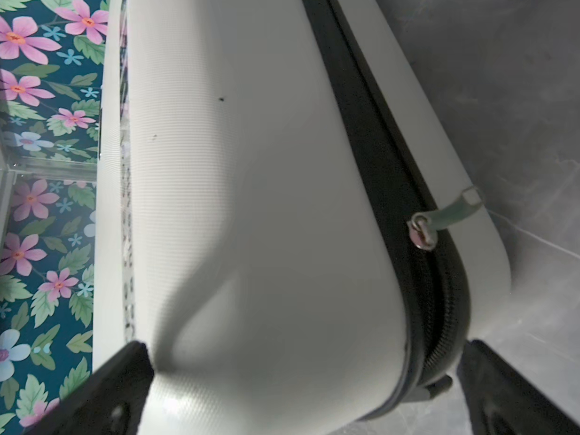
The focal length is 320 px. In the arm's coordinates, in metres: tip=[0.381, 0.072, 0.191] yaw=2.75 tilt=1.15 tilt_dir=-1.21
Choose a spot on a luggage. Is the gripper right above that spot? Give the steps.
Luggage: at (280, 158)
Going straight down, the gripper lands at: (298, 356)
Offset right in the picture ≈ -0.006 m
Offset up in the picture ≈ 0.059 m
Picture right, in the arm's axes = (cos(yaw), sin(yaw)) = (cos(2.75), sin(2.75)) = (-0.924, 0.382)
Picture up, in the arm's axes = (-sin(yaw), cos(yaw)) = (-0.382, -0.924)
Move = offset right · picture right + offset up · picture up = -0.006 · (-0.924, 0.382) + 0.059 · (-0.382, -0.924) = (-0.017, -0.057) m
Target = tip + move = (0.381, 0.072) + (-0.017, -0.057) = (0.364, 0.015) m
Distance to move = √((-0.017)² + (-0.057)²) = 0.059 m
Lined up (within 0.02 m)? 0.059 ≥ 0.02, so no
